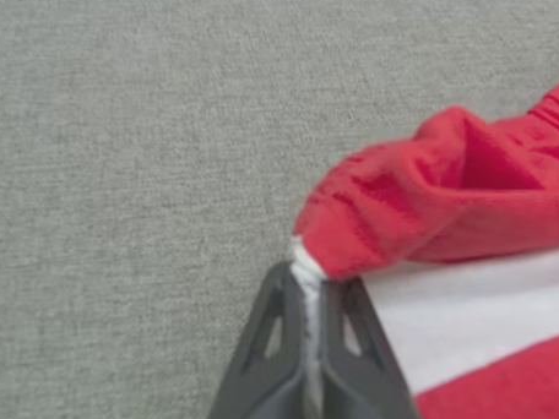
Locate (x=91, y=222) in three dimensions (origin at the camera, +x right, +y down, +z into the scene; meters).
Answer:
(-0.045, 0.003, 0.149)

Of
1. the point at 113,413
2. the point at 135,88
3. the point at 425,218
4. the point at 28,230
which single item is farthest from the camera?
the point at 135,88

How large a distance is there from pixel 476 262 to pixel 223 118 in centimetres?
9.0

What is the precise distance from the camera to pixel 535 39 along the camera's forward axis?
209mm

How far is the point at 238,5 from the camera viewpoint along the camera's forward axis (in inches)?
8.73

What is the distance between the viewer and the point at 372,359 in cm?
7.9

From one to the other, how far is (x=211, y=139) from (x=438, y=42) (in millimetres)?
90

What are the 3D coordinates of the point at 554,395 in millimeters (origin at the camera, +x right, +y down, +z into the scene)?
(47, 32, 98)

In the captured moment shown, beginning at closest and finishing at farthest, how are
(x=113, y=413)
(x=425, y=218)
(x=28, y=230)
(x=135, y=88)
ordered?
(x=425, y=218)
(x=113, y=413)
(x=28, y=230)
(x=135, y=88)

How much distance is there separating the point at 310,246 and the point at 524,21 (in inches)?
6.54

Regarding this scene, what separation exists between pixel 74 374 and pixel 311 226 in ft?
0.198

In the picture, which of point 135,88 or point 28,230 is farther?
point 135,88

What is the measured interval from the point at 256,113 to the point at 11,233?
72 mm

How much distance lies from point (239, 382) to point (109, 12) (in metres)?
0.176

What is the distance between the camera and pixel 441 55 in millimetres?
201

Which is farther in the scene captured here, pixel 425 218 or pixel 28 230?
pixel 28 230

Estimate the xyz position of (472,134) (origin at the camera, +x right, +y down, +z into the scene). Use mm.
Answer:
(34, -13, 104)

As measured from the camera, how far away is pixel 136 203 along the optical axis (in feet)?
0.503

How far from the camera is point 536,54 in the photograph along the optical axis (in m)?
0.202

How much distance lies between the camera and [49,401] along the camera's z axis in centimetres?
11.9

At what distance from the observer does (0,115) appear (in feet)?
0.580

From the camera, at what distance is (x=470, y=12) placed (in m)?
0.223
